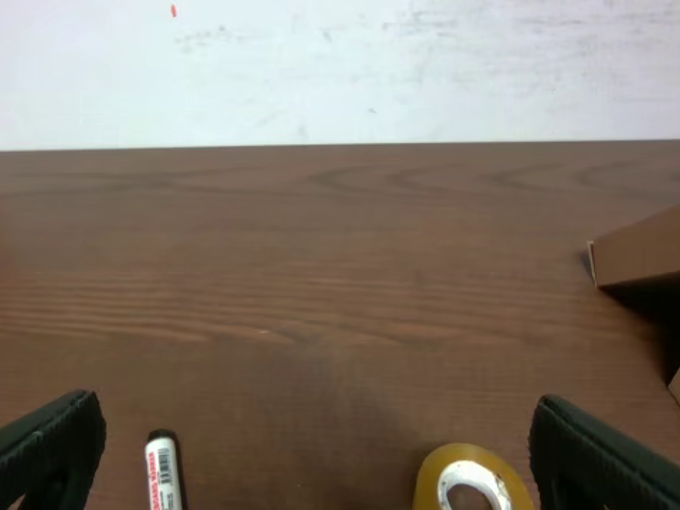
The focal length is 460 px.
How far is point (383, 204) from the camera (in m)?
0.480
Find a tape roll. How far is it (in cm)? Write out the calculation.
Location: (461, 465)
Edges: (418, 476), (519, 476)
Size in pixels = 519 - 418 = 101 px
True size: about 4.9 cm
Distance = focal length * true size / size in pixels = 460 * 4.9 / 101 = 22.3 cm
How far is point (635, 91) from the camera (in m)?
0.535
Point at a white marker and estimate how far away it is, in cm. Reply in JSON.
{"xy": [162, 446], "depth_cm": 25.4}
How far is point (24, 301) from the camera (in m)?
0.385
